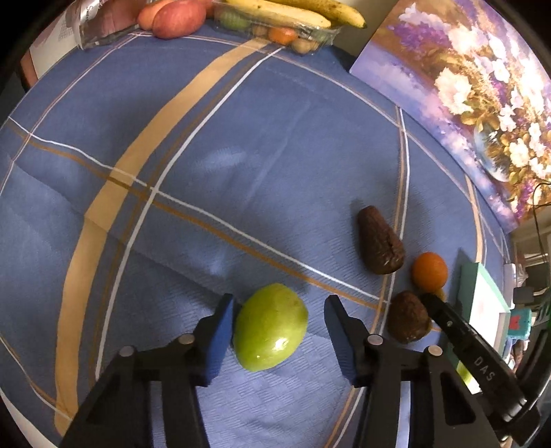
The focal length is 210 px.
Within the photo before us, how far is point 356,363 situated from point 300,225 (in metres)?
0.102

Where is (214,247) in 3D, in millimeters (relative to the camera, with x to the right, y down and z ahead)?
(-40, 3, 129)

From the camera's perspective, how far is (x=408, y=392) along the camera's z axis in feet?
0.488

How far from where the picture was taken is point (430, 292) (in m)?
0.158

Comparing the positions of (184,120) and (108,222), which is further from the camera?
(184,120)

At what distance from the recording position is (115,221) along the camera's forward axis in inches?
4.40

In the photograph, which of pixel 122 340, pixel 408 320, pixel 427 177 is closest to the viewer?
pixel 122 340

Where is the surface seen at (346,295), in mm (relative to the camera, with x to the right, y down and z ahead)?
(50, 40, 149)

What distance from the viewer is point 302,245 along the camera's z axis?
0.481 ft

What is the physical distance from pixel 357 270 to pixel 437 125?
307mm

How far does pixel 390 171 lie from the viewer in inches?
7.51

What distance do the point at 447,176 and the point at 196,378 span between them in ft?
1.218

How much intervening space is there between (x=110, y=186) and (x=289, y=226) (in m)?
0.137

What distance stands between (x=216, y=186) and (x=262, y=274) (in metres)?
0.068

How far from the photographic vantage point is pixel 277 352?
0.100m

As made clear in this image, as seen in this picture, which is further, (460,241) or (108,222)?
(460,241)

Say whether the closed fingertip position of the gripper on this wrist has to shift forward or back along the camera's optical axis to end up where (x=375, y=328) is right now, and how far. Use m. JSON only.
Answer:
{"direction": "forward", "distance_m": 0.021}

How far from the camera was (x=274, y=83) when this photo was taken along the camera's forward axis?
174mm

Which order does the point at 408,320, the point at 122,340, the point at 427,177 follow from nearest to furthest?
the point at 122,340 < the point at 408,320 < the point at 427,177

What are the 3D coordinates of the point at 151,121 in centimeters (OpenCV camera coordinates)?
(-10.6, -10.0, 13.1)

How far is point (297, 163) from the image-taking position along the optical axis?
0.159 meters

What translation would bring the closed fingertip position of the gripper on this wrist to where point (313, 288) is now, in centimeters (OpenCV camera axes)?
(2.4, -0.3, 1.2)

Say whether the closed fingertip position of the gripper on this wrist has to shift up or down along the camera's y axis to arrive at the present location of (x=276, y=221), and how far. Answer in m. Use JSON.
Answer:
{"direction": "up", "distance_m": 0.049}

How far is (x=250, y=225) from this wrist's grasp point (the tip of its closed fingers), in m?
0.050

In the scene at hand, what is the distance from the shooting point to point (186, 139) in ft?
0.450

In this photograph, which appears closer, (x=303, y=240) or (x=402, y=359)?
(x=402, y=359)

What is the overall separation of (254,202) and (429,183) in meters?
0.225
